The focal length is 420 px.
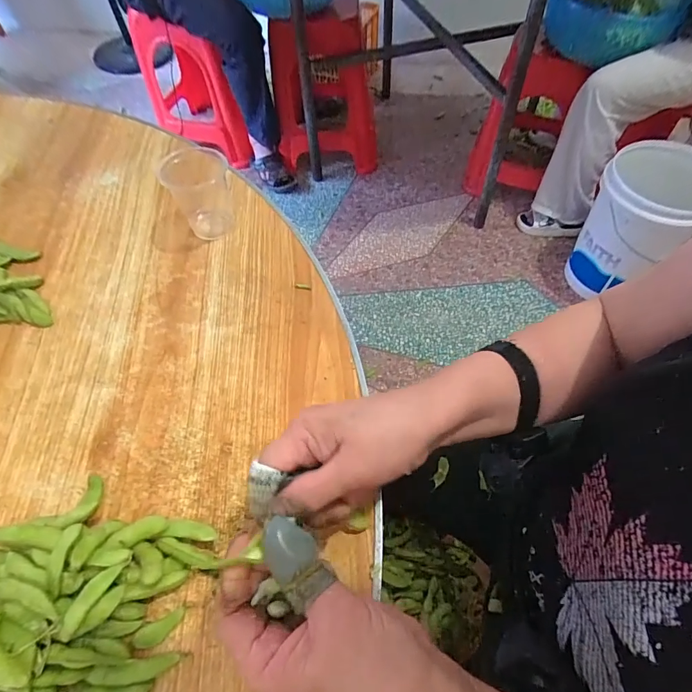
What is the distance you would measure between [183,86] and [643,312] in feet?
6.684

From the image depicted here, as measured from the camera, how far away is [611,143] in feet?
3.903

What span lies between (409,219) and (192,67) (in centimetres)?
98.4

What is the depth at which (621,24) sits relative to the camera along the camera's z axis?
1.118 meters

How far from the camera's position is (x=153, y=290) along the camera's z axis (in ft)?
1.390

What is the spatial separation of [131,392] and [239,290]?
5.28 inches

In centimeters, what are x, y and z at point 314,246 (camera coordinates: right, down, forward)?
(-9.8, -32.0, 146.1)

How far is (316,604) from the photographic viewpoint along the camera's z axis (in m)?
0.198

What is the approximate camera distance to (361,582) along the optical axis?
266 millimetres

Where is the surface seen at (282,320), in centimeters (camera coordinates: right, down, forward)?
(-5.8, -2.1, 39.9)

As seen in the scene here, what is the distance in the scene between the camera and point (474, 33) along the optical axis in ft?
4.804

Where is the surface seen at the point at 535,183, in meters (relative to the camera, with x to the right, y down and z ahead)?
(0.749, -0.624, 1.689)

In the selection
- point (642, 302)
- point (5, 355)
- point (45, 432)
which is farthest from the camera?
point (5, 355)

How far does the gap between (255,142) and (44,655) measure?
1.623 meters

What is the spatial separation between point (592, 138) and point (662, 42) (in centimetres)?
23.4

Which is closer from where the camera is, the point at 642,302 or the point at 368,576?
the point at 368,576

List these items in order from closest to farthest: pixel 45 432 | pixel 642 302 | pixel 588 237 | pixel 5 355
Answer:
pixel 642 302, pixel 45 432, pixel 5 355, pixel 588 237

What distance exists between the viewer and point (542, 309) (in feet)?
4.143

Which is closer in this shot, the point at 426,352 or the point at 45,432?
the point at 45,432

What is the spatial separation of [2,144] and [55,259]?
0.218m

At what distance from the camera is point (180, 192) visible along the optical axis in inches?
16.40

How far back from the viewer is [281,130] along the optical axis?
1554 mm

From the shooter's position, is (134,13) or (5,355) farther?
(134,13)
